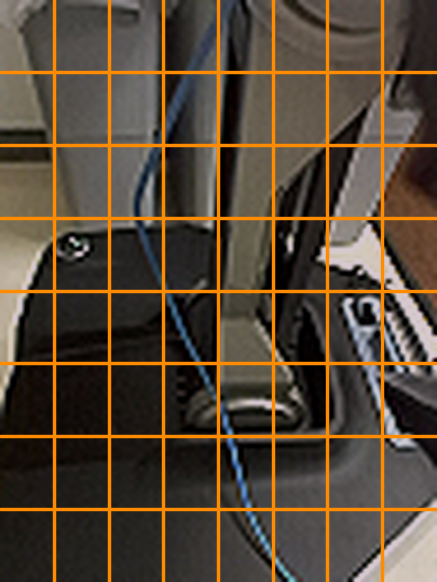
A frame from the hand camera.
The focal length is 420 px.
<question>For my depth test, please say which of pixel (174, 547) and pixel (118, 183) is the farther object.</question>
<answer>pixel (118, 183)</answer>
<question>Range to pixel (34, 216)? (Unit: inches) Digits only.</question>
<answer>47.9</answer>
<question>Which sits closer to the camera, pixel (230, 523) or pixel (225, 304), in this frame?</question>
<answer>pixel (225, 304)</answer>
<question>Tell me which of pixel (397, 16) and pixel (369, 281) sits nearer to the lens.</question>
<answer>pixel (397, 16)</answer>
